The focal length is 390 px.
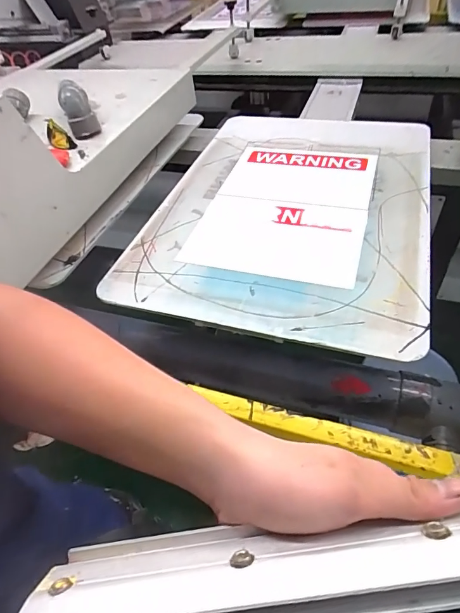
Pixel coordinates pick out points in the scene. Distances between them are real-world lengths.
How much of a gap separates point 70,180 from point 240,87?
1.247m

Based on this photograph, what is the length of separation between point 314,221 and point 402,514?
2.467 ft

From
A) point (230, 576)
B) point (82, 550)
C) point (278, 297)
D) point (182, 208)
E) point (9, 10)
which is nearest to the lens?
point (230, 576)

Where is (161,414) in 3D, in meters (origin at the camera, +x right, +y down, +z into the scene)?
(-0.042, 0.067, 0.240)

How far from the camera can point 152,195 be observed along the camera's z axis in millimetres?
1608

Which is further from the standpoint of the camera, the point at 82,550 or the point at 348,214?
the point at 348,214

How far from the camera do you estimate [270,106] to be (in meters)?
1.875

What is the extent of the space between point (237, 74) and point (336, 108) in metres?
0.492

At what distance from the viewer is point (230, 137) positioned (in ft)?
4.033

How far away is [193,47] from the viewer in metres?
2.074

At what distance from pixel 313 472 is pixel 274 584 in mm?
53

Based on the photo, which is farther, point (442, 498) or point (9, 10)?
point (9, 10)

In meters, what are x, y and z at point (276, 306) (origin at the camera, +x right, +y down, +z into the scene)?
(0.083, -0.001, 0.690)

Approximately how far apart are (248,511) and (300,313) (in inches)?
19.21

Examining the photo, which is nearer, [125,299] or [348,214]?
[125,299]

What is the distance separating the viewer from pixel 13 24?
1639mm

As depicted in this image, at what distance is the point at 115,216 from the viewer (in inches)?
36.60

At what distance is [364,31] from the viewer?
2.209 m

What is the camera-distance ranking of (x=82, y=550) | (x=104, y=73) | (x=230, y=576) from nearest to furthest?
(x=230, y=576)
(x=82, y=550)
(x=104, y=73)

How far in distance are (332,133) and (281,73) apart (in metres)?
0.700

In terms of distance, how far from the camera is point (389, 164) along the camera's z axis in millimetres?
1031

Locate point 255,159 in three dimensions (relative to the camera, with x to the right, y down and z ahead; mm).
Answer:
(70, -412, 1093)

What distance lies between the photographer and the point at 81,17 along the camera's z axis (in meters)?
1.654
